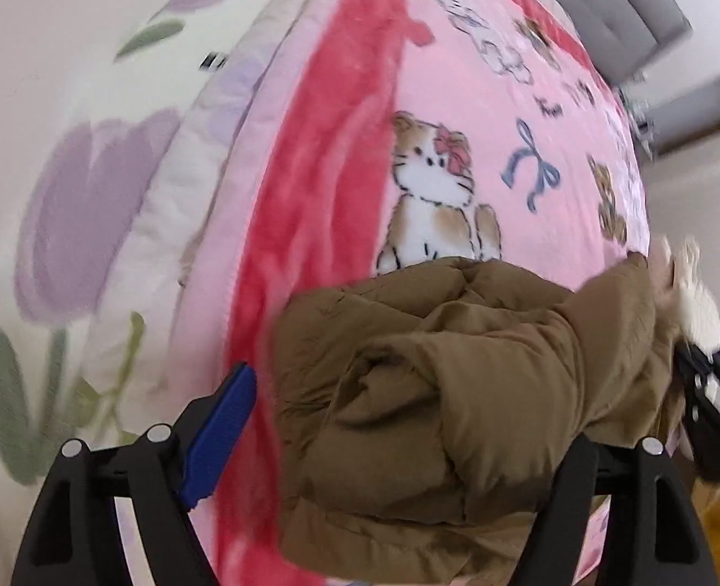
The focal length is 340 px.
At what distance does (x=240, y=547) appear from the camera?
0.219 meters

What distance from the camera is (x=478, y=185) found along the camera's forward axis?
1.340ft

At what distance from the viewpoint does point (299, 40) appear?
1.027 feet

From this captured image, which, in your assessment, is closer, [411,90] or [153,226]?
[153,226]

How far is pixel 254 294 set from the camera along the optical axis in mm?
267

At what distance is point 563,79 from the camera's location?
26.19 inches

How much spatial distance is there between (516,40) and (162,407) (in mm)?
969

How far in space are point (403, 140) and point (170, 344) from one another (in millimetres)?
318

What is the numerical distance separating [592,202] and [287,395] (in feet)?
2.293

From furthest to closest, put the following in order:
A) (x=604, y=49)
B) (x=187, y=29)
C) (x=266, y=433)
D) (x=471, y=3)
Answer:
(x=604, y=49) > (x=471, y=3) > (x=187, y=29) > (x=266, y=433)

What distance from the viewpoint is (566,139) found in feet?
1.898

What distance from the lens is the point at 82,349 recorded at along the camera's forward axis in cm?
22.2

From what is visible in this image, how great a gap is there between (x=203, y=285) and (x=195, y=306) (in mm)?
18

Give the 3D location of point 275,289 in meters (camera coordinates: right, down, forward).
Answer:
(-0.071, -0.002, 0.275)

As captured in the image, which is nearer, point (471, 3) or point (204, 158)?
point (204, 158)

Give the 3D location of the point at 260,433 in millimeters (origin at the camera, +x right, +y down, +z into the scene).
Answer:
(-82, 115, 252)

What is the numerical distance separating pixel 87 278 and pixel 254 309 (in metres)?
0.173

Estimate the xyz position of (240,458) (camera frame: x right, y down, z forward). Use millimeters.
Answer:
(-98, 136, 240)

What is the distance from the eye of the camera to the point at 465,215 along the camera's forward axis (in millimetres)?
387

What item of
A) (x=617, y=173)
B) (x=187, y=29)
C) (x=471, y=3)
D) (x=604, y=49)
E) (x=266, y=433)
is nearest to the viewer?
(x=266, y=433)

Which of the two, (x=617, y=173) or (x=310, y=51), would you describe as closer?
(x=310, y=51)

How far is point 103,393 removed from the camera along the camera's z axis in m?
0.213

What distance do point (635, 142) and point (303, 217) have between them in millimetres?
1996
